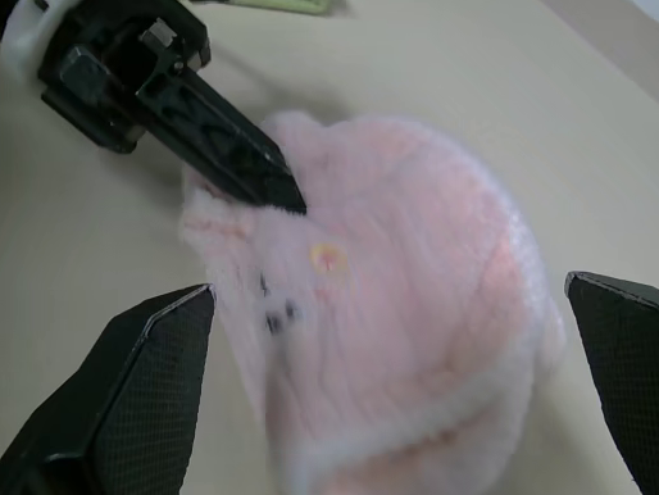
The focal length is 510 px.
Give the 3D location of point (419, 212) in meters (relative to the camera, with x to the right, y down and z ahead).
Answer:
(0.032, -0.012, 0.179)

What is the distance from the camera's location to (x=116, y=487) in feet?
0.20

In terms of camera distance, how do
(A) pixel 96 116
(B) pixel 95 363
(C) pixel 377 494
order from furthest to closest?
(A) pixel 96 116, (C) pixel 377 494, (B) pixel 95 363

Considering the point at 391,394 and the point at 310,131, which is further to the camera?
the point at 310,131

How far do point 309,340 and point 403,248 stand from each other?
0.05m

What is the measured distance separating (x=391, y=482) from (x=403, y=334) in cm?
4.4

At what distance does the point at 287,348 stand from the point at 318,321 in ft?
0.04

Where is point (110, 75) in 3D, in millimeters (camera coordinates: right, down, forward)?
(-73, -58, 173)

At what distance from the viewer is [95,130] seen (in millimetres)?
181

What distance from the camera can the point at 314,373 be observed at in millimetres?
137

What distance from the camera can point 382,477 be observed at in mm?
124

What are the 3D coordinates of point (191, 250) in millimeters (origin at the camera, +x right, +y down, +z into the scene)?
(-54, 1, 201)

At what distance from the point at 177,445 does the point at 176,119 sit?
13.3 cm

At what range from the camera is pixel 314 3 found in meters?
0.39

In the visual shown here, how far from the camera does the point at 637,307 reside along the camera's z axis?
0.256 feet

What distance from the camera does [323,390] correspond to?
0.440ft

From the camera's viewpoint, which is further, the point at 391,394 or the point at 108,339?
the point at 391,394

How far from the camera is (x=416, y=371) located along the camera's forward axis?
0.472 feet

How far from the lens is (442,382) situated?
0.466ft

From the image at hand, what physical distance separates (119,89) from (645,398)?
175 millimetres

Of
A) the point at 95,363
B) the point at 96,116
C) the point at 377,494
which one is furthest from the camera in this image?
the point at 96,116

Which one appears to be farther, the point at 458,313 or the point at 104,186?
the point at 104,186

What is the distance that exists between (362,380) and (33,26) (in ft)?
0.49
